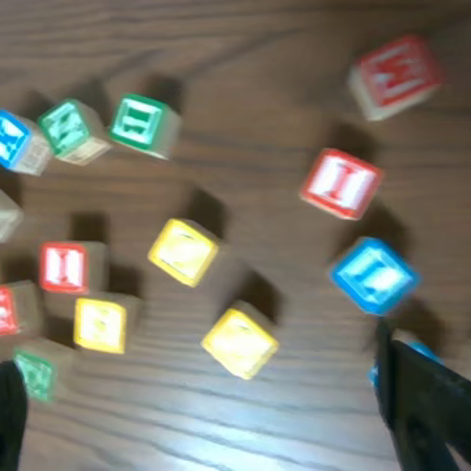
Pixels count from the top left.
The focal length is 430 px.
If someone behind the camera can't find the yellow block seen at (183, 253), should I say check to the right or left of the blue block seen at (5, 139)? right
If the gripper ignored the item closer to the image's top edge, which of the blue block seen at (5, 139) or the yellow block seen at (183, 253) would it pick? the yellow block
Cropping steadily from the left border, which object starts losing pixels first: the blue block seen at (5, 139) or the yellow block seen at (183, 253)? the blue block
